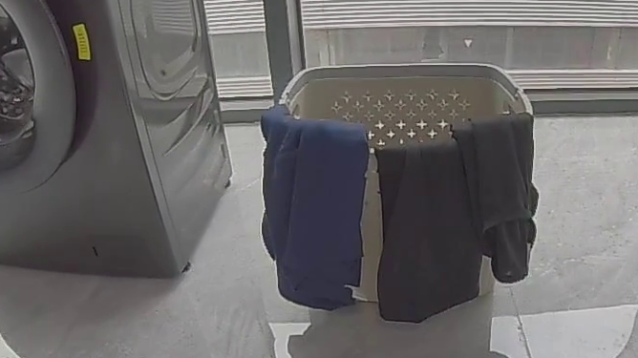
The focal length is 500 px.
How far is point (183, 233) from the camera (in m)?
0.90
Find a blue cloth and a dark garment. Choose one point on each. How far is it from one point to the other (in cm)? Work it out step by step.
Blue cloth: pixel (311, 157), depth ≈ 66.0 cm
Dark garment: pixel (496, 147), depth ≈ 66.1 cm
Gap across the image ≈ 24.7 cm
Depth gap = 66.1 - 66.0 = 0.1 cm
Total distance = √(gap across the image² + depth gap²) = √(24.7² + 0.1²) = 24.7 cm
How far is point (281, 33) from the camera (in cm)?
130.9
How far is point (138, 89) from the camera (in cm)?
73.6
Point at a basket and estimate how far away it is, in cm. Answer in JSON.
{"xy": [400, 101], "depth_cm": 92.0}
